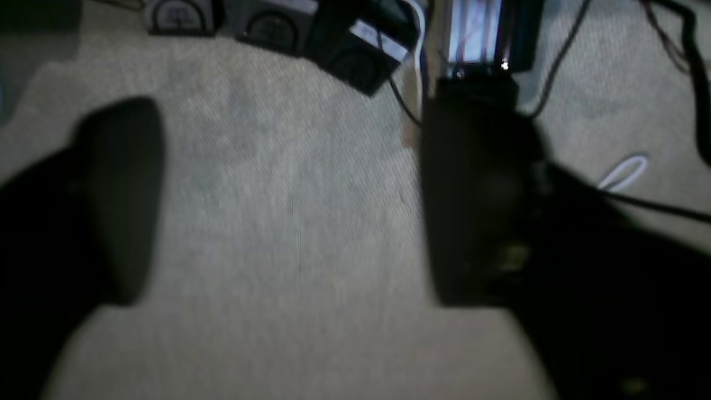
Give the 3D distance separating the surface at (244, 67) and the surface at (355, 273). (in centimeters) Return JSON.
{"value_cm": 39}
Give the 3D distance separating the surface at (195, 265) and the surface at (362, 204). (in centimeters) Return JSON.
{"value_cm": 30}
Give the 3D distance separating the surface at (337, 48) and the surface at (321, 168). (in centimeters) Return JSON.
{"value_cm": 20}
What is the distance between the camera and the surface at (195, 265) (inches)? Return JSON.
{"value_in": 32}
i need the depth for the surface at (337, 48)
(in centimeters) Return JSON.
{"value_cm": 55}
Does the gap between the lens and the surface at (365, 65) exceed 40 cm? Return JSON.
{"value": true}
